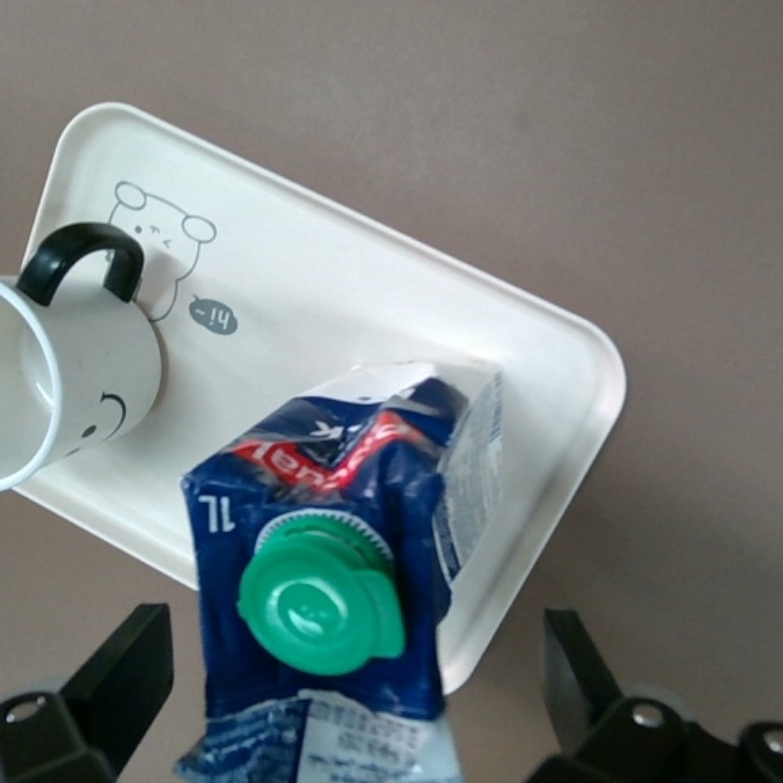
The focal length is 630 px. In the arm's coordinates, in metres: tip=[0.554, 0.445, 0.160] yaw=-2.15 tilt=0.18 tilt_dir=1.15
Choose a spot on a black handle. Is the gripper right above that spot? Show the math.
Black handle: at (77, 240)
Spot straight below the gripper: (363, 623)
Gap right in the image ~ -0.144 m
Gap up in the image ~ 0.110 m
Image right, in the arm's axes = (cos(yaw), sin(yaw)) = (cos(-2.15), sin(-2.15)) = (-0.547, -0.837)
Image up, in the arm's axes = (-sin(yaw), cos(yaw)) = (0.837, -0.547)
Move = gap right * image right + gap up * image up = -0.144 * (-0.547, -0.837) + 0.110 * (0.837, -0.547) = (0.171, 0.060) m
New position = tip + move = (0.554, 0.445) + (0.171, 0.060) = (0.725, 0.505) m
Length of the move = sqrt(0.171**2 + 0.060**2) = 0.181 m
Lined up (within 0.02 m)? 0.181 >= 0.02, so no
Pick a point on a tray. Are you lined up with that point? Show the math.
Tray: at (276, 289)
Spot straight below the gripper: (363, 623)
Gap right in the image ~ -0.081 m
Gap up in the image ~ 0.089 m
Image right, in the arm's axes = (cos(yaw), sin(yaw)) = (cos(-2.15), sin(-2.15)) = (-0.547, -0.837)
Image up, in the arm's axes = (-sin(yaw), cos(yaw)) = (0.837, -0.547)
Move = gap right * image right + gap up * image up = -0.081 * (-0.547, -0.837) + 0.089 * (0.837, -0.547) = (0.119, 0.019) m
New position = tip + move = (0.554, 0.445) + (0.119, 0.019) = (0.673, 0.464) m
Length of the move = sqrt(0.119**2 + 0.019**2) = 0.121 m
Lined up (within 0.02 m)? 0.121 >= 0.02, so no
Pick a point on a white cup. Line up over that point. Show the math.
White cup: at (4, 379)
Spot straight below the gripper: (363, 623)
Gap right in the image ~ -0.225 m
Gap up in the image ~ 0.046 m
Image right, in the arm's axes = (cos(yaw), sin(yaw)) = (cos(-2.15), sin(-2.15)) = (-0.547, -0.837)
Image up, in the arm's axes = (-sin(yaw), cos(yaw)) = (0.837, -0.547)
Move = gap right * image right + gap up * image up = -0.225 * (-0.547, -0.837) + 0.046 * (0.837, -0.547) = (0.162, 0.163) m
New position = tip + move = (0.554, 0.445) + (0.162, 0.163) = (0.716, 0.608) m
Length of the move = sqrt(0.162**2 + 0.163**2) = 0.230 m
Lined up to begin with (within 0.02 m)? 0.230 >= 0.02, so no
